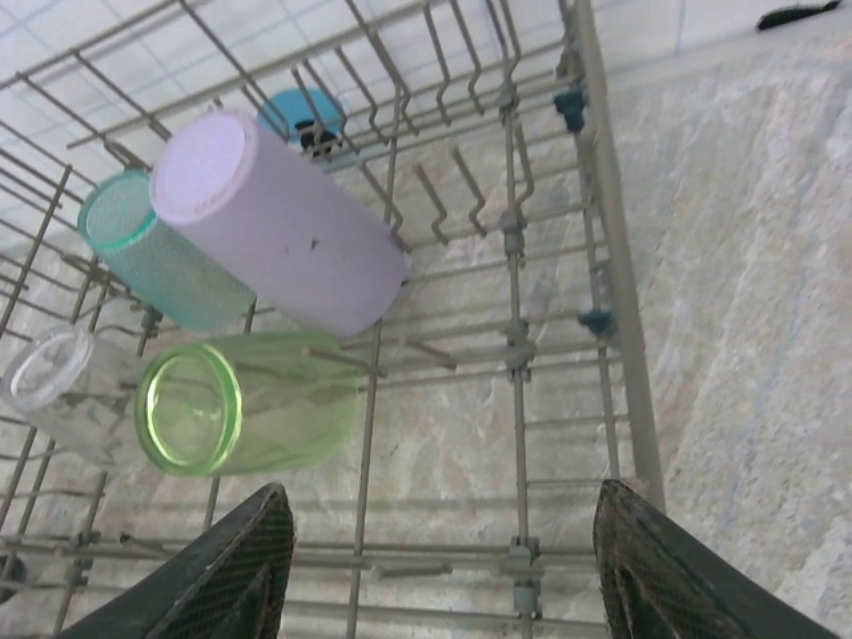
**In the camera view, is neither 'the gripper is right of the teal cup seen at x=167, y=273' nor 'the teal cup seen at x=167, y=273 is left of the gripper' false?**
Yes.

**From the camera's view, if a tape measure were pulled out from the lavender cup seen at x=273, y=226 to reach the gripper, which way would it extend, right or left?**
Right.

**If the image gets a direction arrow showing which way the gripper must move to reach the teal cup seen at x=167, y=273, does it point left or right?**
Left.

